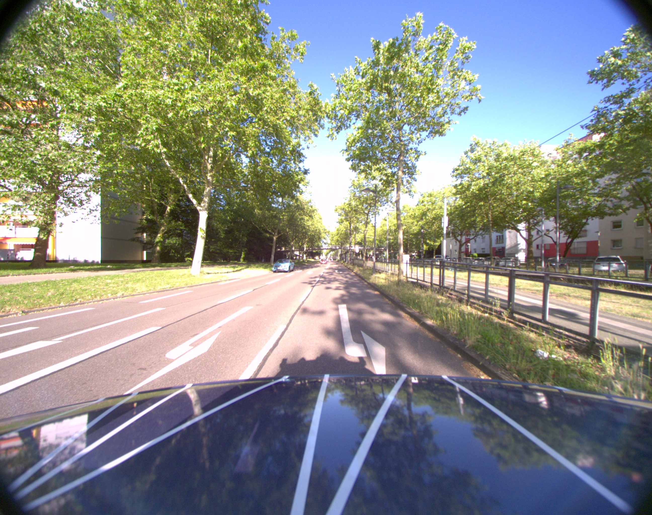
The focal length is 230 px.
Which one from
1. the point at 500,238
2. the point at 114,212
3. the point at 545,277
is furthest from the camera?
the point at 500,238

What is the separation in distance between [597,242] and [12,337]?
190 feet

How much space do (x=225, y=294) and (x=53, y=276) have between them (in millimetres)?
11129

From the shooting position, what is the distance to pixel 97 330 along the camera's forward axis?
574 cm

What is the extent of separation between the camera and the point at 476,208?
27013mm

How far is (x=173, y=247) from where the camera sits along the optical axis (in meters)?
29.6

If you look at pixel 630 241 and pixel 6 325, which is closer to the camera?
pixel 6 325

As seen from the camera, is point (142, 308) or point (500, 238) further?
point (500, 238)

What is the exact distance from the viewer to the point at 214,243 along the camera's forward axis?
37.9 m

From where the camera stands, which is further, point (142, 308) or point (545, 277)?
point (545, 277)

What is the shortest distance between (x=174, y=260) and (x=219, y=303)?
86.9ft

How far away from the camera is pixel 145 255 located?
35.7 metres

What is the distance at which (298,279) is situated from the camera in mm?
17497

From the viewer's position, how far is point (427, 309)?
232 inches

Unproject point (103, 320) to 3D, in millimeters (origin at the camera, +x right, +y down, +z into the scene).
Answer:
(-6412, 1744, 6555)

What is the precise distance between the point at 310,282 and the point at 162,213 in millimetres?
25855

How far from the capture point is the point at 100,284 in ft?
36.1

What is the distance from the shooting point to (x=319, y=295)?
10261mm

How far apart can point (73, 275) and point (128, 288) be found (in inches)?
248

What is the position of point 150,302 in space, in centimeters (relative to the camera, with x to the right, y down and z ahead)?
(-717, 171, 926)

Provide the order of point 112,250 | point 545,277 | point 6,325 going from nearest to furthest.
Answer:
point 6,325 < point 545,277 < point 112,250

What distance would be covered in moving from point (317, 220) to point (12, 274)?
40.8m

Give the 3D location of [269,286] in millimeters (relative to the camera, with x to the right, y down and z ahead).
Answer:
(-3544, 1609, 13921)
